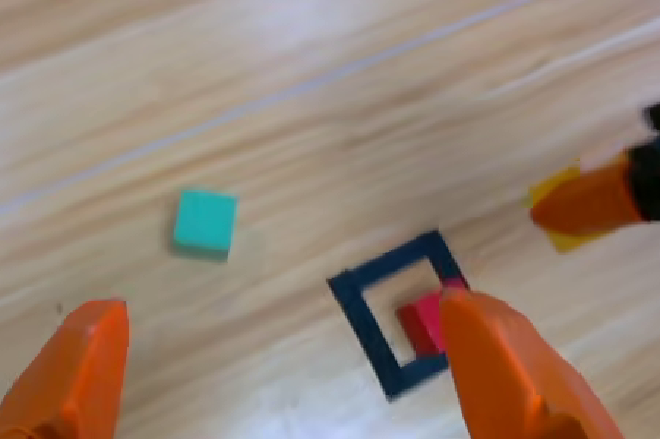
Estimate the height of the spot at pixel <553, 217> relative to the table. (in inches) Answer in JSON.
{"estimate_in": 6.0}

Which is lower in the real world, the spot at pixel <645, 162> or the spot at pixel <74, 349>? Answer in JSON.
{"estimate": "spot at pixel <645, 162>"}

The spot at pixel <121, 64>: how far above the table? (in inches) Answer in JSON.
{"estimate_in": 0.0}

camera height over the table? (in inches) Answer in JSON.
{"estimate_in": 16.7}

